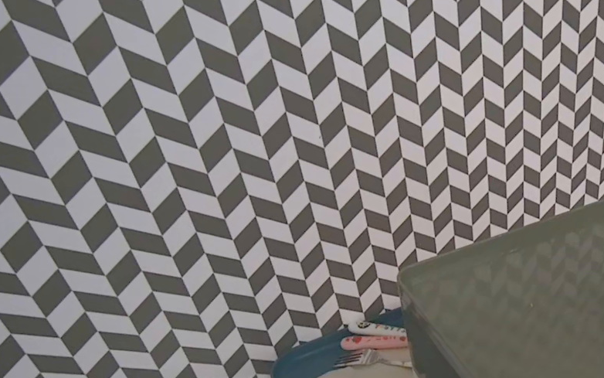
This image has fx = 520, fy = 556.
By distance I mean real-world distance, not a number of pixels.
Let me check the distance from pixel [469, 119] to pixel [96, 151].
around 33.9 cm
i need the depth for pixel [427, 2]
around 53.1 cm
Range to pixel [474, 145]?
around 59.2 cm
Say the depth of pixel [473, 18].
around 54.7 cm
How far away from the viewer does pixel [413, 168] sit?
around 58.2 cm
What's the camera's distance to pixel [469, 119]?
around 58.1 cm
